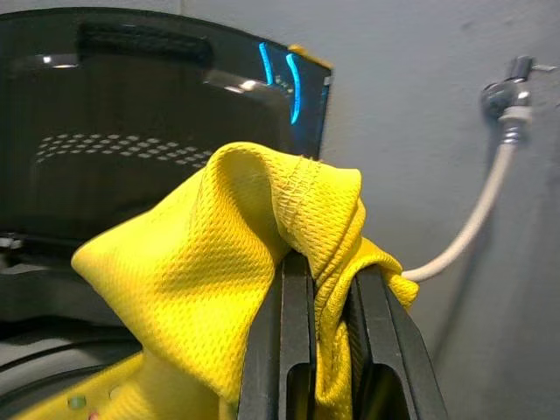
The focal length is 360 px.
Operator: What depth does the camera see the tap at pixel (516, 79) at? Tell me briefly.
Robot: The tap at pixel (516, 79) sits 17.6 inches from the camera.
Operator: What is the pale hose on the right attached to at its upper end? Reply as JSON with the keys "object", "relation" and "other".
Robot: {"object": "pale hose", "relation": "attached to", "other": "metal tap on the wall"}
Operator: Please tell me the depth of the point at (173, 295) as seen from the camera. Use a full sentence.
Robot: The z-distance from the camera to the point at (173, 295) is 3.5 inches.
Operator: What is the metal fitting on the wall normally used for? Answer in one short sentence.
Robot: It is a tap, used to turn a water supply on and off.
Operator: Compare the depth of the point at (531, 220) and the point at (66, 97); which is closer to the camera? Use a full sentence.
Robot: In this photo, of the point at (531, 220) and the point at (66, 97), the one closer to the camera is the point at (66, 97).
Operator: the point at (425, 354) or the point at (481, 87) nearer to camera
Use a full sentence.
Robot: Of the point at (425, 354) and the point at (481, 87), nearest the camera position is the point at (425, 354).
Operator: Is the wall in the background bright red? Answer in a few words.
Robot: No, it is grey.
